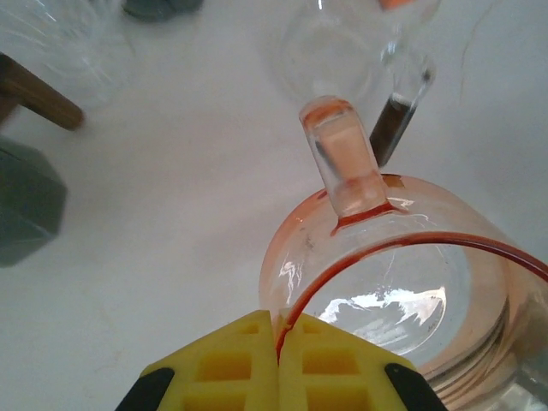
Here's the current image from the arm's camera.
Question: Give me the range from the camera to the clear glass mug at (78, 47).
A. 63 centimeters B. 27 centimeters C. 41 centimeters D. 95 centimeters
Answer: B

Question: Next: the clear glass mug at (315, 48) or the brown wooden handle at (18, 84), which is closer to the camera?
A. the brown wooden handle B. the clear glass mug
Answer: A

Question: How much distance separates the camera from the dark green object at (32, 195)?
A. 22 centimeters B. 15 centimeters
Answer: A

